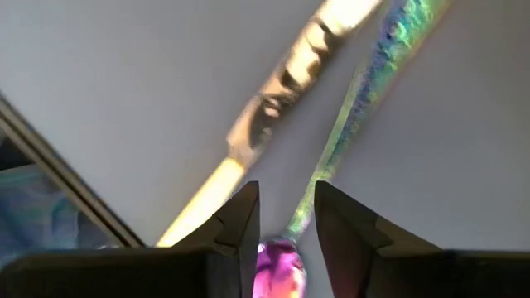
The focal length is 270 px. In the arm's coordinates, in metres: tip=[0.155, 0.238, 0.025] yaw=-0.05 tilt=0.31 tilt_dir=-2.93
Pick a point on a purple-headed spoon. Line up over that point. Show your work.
Purple-headed spoon: pixel (356, 124)
Going straight down, the gripper lands at: (305, 155)
Offset right in the picture ≈ 0.022 m
Offset up in the picture ≈ 0.019 m
Picture right, in the arm's axes = (cos(yaw), sin(yaw)) = (cos(-0.05), sin(-0.05)) = (0.999, -0.050)
Picture up, in the arm's axes = (-sin(yaw), cos(yaw)) = (0.050, 0.999)
Move = offset right * picture right + offset up * picture up = 0.022 * (0.999, -0.050) + 0.019 * (0.050, 0.999) = (0.023, 0.018) m
Goal = tip + move = (0.155, 0.238) + (0.023, 0.018) = (0.178, 0.256) m
Distance to move = sqrt(0.023^2 + 0.018^2) = 0.029 m
Lined up already (within 0.02 m)? 0.029 >= 0.02, so no
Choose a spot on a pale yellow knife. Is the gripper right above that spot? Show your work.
Pale yellow knife: pixel (265, 112)
Going straight down, the gripper lands at: (305, 155)
Offset right in the picture ≈ -0.022 m
Offset up in the picture ≈ 0.021 m
Picture right, in the arm's axes = (cos(yaw), sin(yaw)) = (cos(-0.05), sin(-0.05)) = (0.999, -0.050)
Picture up, in the arm's axes = (-sin(yaw), cos(yaw)) = (0.050, 0.999)
Move = offset right * picture right + offset up * picture up = -0.022 * (0.999, -0.050) + 0.021 * (0.050, 0.999) = (-0.021, 0.022) m
Goal = tip + move = (0.155, 0.238) + (-0.021, 0.022) = (0.134, 0.260) m
Distance to move = sqrt((-0.021)^2 + 0.022^2) = 0.030 m
Lined up (within 0.02 m)? 0.030 >= 0.02, so no
